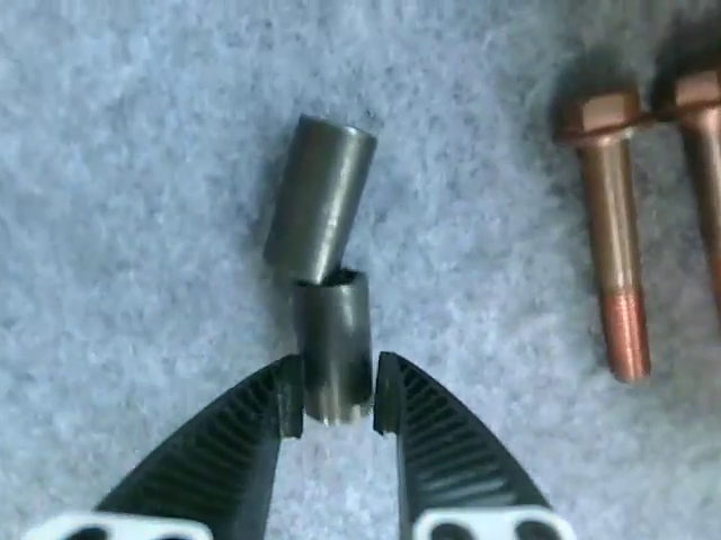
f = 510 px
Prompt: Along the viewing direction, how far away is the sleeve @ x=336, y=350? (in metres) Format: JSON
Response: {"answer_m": 0.113}

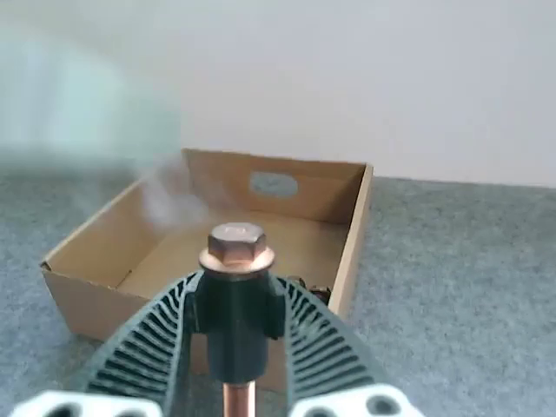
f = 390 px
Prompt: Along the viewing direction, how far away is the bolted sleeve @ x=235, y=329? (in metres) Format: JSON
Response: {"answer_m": 0.114}

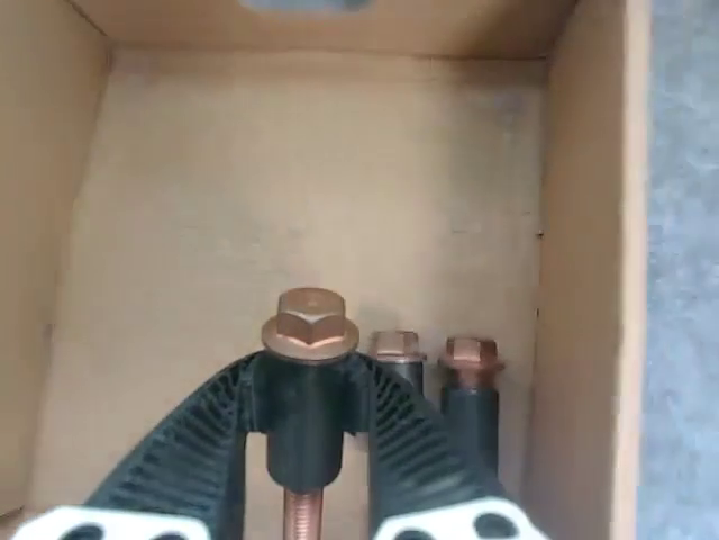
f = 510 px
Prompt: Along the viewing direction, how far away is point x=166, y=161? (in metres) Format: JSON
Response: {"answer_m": 0.214}

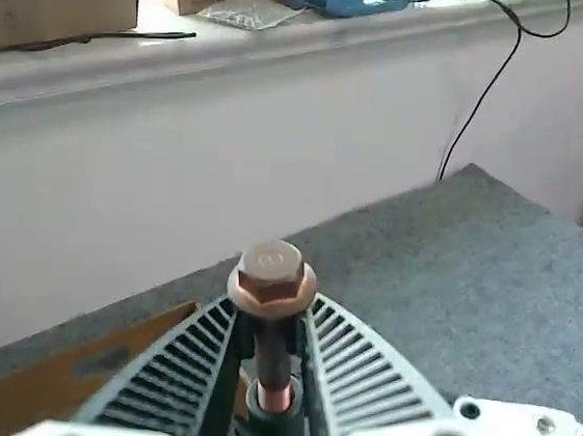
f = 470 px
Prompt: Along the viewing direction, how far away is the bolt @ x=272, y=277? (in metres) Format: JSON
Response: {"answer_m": 0.112}

